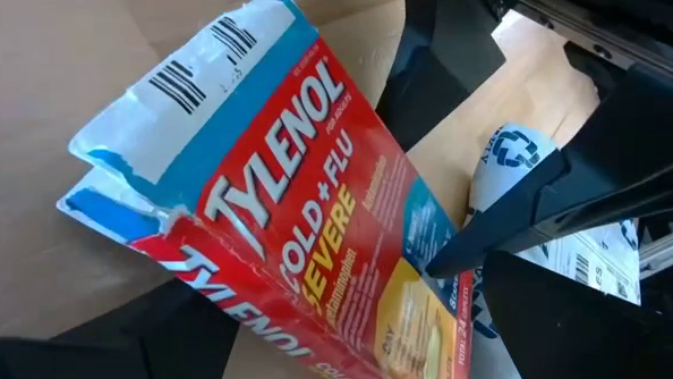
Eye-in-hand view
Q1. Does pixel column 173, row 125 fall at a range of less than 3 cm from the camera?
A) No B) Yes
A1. A

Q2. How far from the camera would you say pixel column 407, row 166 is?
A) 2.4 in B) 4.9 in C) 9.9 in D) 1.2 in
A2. B

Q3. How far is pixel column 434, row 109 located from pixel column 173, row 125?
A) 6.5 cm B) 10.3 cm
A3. B

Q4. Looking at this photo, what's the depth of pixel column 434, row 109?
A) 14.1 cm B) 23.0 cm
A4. A

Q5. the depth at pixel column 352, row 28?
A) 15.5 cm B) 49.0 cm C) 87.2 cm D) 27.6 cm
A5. A

